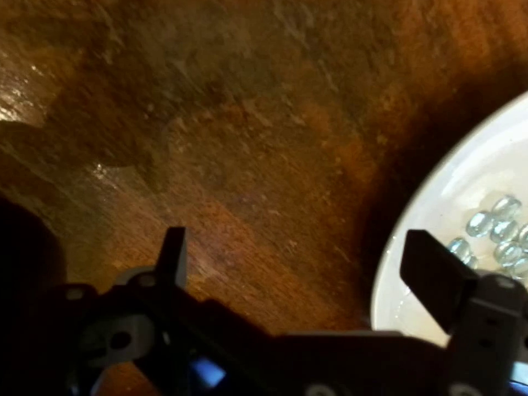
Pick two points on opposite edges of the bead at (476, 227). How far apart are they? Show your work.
Real size ~ 1.8 cm
Endpoints: (469, 235), (490, 214)
Size in pixels = sqrt((490 - 469)**2 + (235 - 214)**2) = 30 px
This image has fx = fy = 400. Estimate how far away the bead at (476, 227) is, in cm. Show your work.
Distance = focal length * real size / size in pixels = 400 * 1.8 / 30 = 24.0 cm
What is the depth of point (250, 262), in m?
0.22
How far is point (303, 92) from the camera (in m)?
0.19
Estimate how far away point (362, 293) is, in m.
0.27
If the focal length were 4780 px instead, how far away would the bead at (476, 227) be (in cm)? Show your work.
Distance = focal length * real size / size in pixels = 4780 * 1.8 / 30 = 286.8 cm
